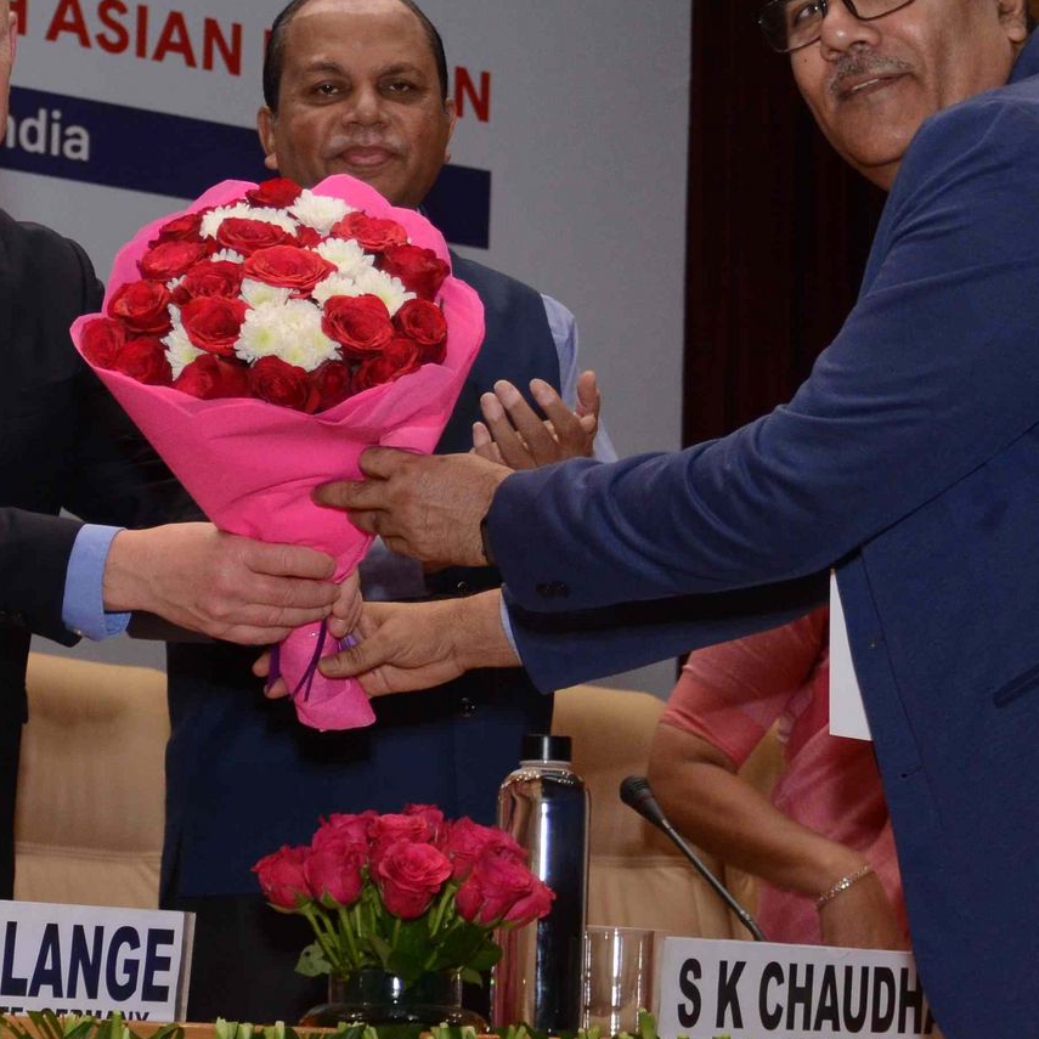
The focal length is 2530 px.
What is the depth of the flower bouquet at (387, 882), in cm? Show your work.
Opposite edges: (260, 885), (553, 893)
Real span across the line of sight: about 22.4 cm
Span in pixels = sqrt((553 - 260)^2 + (893 - 885)^2) = 293 px
Depth = focal length * real span / span in pixels = 2530 * 22.4 / 293 = 193.4 cm
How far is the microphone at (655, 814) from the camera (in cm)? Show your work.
Opposite edges: (621, 780), (762, 931)
Real span across the line of sight: about 19.3 cm
Span in pixels = sqrt((762 - 621)^2 + (931 - 780)^2) = 207 px
Depth = focal length * real span / span in pixels = 2530 * 19.3 / 207 = 235.9 cm
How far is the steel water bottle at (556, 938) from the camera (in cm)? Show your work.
Opposite edges: (545, 734), (537, 1030)
Real span across the line of sight: about 26.1 cm
Span in pixels = sqrt((545 - 537)^2 + (1030 - 734)^2) = 296 px
Depth = focal length * real span / span in pixels = 2530 * 26.1 / 296 = 223.1 cm
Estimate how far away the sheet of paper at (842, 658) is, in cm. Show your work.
Opposite edges: (831, 577), (865, 741)
Real span across the line of sight: about 11.1 cm
Span in pixels = sqrt((865 - 831)^2 + (741 - 577)^2) = 167 px
Depth = focal length * real span / span in pixels = 2530 * 11.1 / 167 = 168.2 cm
